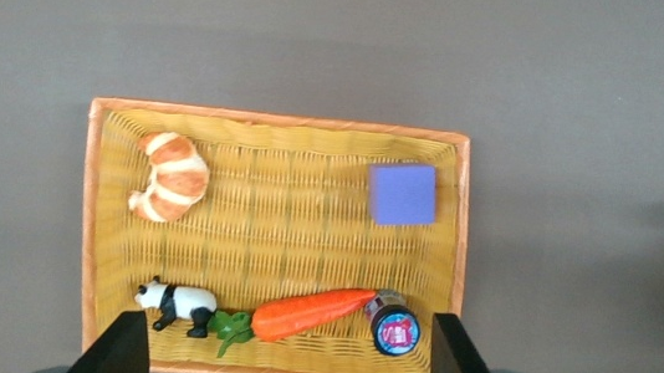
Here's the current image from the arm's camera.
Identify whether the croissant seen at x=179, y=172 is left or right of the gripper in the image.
left
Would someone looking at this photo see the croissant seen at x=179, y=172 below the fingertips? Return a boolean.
false
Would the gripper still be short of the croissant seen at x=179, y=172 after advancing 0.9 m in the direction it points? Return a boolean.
false
